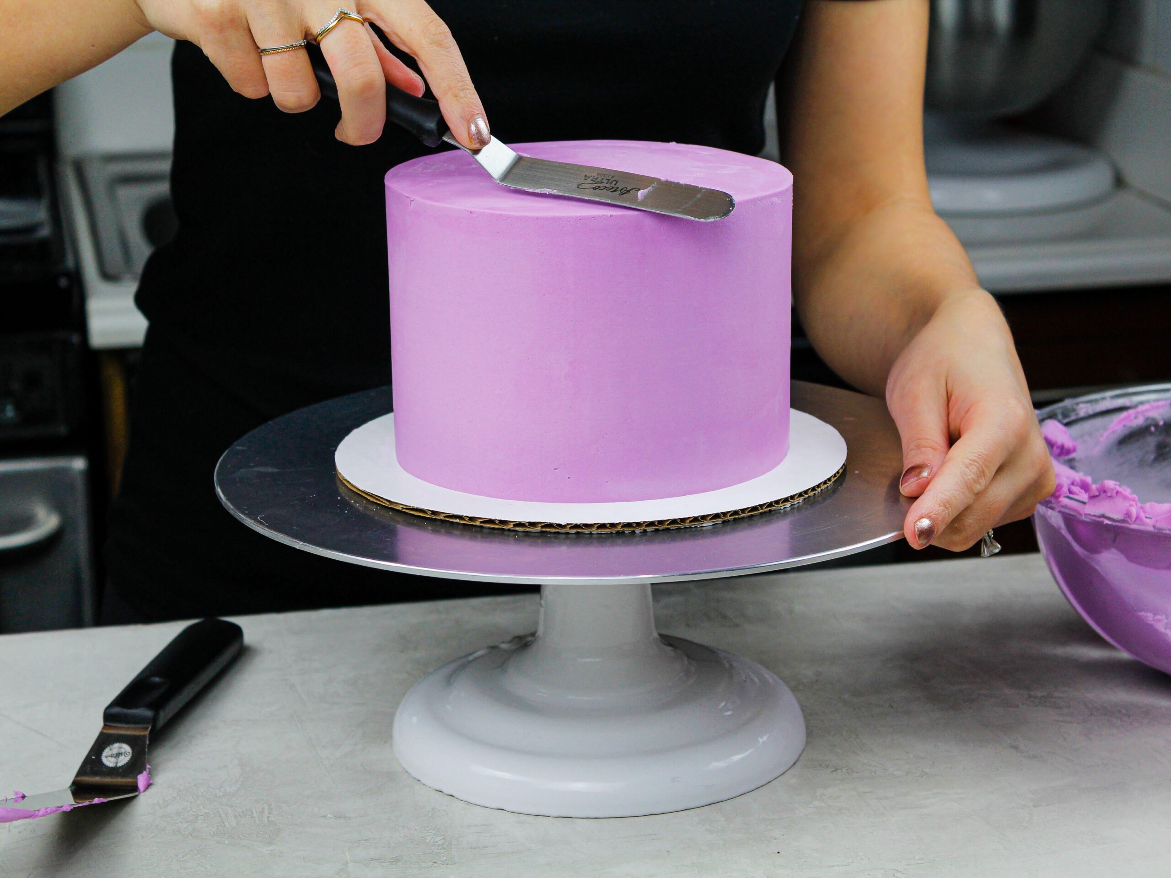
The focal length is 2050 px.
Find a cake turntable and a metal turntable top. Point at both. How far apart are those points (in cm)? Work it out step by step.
Cake turntable: pixel (590, 625), depth ≈ 94.8 cm
Metal turntable top: pixel (403, 541), depth ≈ 85.2 cm
Offset across the image ≈ 9.0 cm
Depth offset = 94.8 - 85.2 = 9.6 cm
Total distance = sqrt(offset across the image^2 + depth offset^2) = sqrt(9.0^2 + 9.6^2) = 13.2 cm
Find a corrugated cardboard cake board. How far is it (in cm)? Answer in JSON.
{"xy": [692, 509], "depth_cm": 88.2}
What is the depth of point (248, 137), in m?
1.18
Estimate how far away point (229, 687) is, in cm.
102.1
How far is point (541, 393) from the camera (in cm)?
88.2
